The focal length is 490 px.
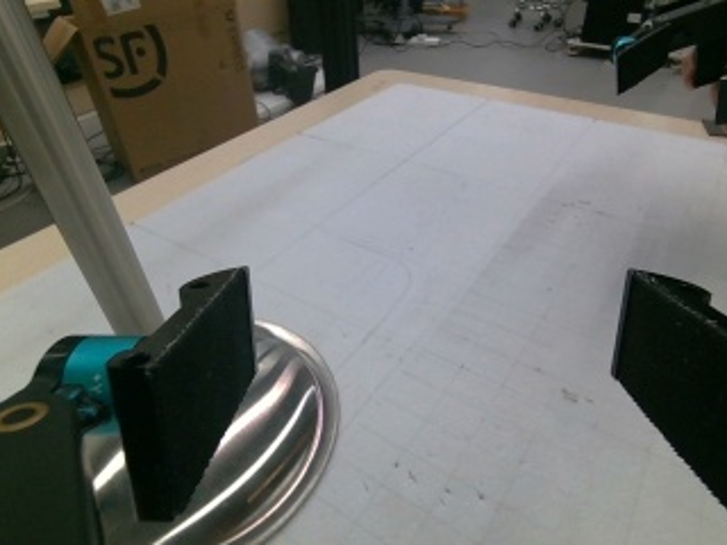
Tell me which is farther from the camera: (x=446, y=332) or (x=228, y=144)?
(x=228, y=144)

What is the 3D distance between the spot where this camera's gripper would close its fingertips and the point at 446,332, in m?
0.181

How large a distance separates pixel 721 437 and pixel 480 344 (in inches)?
8.35

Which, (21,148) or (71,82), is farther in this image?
(71,82)

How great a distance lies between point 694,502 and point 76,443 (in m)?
0.239

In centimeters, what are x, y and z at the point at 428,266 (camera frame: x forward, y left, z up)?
(33.8, -4.5, 0.4)

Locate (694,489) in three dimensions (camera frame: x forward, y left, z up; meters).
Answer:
(0.207, -0.144, -0.095)

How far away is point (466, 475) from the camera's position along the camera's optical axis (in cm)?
21.9

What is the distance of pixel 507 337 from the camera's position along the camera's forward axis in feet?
0.926

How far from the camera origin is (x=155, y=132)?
5.875 ft

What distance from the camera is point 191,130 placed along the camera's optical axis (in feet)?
6.136

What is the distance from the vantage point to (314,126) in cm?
54.1

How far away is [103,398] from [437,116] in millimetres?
529

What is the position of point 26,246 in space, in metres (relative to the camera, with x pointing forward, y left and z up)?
(0.411, 0.273, 0.021)

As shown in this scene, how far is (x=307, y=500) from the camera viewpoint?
21.5 cm

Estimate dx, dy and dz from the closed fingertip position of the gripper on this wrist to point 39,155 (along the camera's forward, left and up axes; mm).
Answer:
(37, 111, 42)

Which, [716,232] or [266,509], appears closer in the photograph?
[266,509]

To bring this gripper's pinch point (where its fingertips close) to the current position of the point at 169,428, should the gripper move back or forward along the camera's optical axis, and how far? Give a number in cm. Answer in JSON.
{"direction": "back", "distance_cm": 4.4}

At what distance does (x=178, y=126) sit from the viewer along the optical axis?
1.830 metres

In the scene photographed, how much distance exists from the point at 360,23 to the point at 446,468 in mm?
3642

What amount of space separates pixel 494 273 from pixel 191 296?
0.880 feet

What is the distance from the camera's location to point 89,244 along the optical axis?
17.1cm

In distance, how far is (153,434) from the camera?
0.222 ft

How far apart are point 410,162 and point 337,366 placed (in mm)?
253

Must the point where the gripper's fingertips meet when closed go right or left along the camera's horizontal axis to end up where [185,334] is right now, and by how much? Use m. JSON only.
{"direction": "left", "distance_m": 0.041}

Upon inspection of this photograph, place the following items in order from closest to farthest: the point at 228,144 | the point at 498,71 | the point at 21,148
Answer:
the point at 21,148
the point at 228,144
the point at 498,71

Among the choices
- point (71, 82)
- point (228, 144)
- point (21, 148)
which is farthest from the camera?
point (71, 82)
